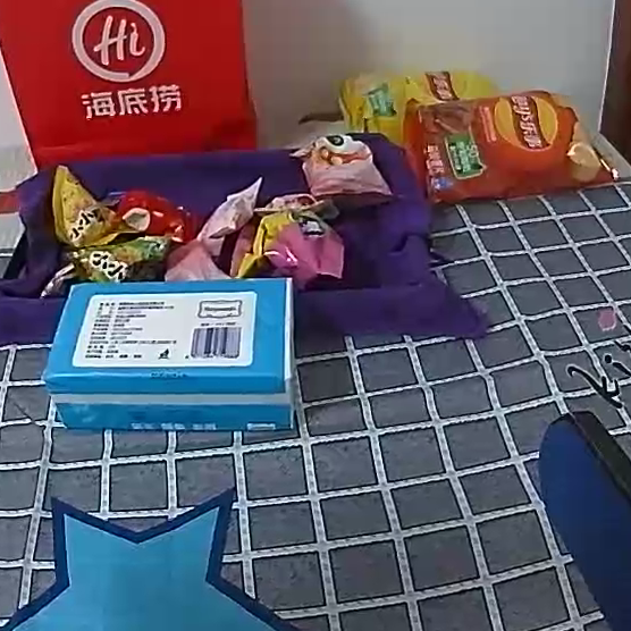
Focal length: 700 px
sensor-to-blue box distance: 0.42 metres
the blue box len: 0.15 metres
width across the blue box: 0.10 metres
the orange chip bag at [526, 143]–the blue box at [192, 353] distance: 0.37 metres
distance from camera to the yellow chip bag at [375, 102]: 0.68 metres
